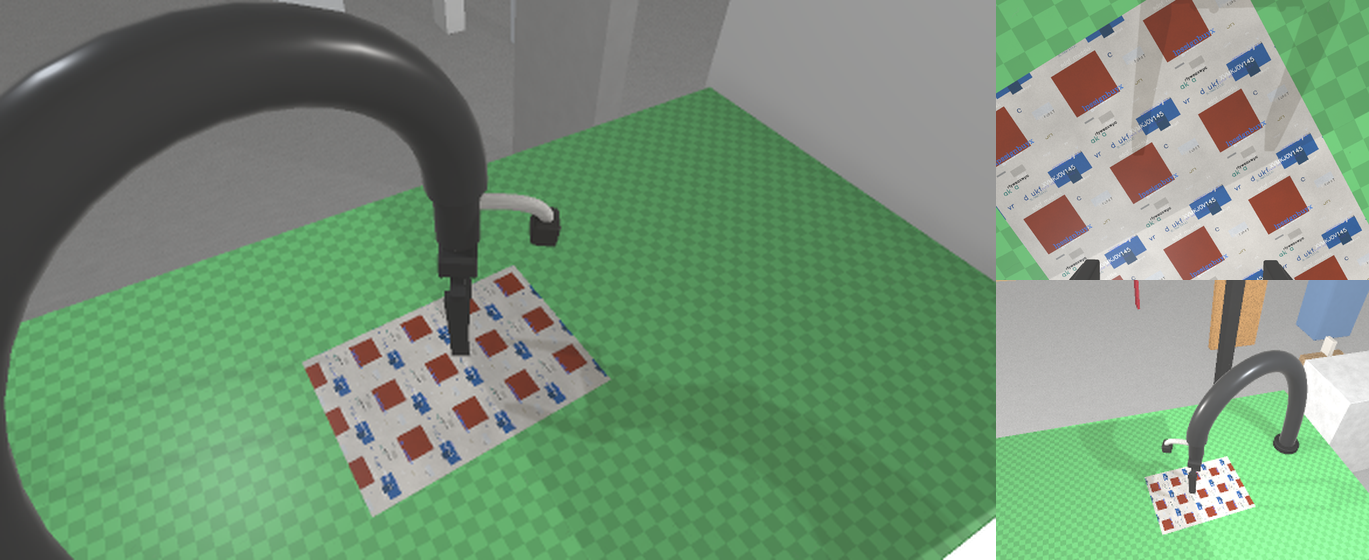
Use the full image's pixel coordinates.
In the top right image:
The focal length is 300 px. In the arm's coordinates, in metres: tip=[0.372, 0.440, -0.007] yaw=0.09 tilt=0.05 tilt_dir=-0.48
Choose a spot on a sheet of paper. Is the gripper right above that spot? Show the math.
Sheet of paper: pixel (1174, 156)
Spot straight below the gripper: (1177, 217)
Error right in the image ≈ -0.002 m
Error up in the image ≈ 0.042 m
Image right, in the arm's axes = (cos(yaw), sin(yaw)) = (cos(0.09), sin(0.09)) = (0.996, 0.090)
Image up, in the arm's axes = (-sin(yaw), cos(yaw)) = (-0.090, 0.996)
Move = error right × image right + error up × image up = -0.002 × (0.996, 0.090) + 0.042 × (-0.090, 0.996) = (-0.006, 0.042) m
Target = tip + move = (0.372, 0.440) + (-0.006, 0.042) = (0.366, 0.482) m
Distance to move = √((-0.006)² + 0.042²) = 0.042 m
Lined up (within 0.02 m)? 0.042 ≥ 0.02, so no
